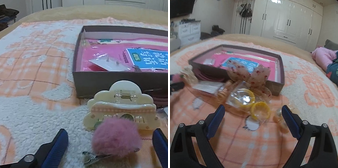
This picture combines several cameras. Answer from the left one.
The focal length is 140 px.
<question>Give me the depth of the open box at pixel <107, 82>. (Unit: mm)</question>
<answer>Approximately 161 mm</answer>
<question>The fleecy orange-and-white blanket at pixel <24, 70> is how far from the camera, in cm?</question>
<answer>Approximately 24 cm</answer>
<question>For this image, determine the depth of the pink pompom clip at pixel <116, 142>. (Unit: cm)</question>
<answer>Approximately 9 cm</answer>
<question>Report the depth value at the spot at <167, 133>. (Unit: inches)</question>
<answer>Approximately 5 in</answer>
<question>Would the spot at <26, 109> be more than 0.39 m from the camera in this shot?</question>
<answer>No</answer>
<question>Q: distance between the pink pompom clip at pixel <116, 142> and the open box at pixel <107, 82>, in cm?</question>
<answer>Approximately 8 cm</answer>
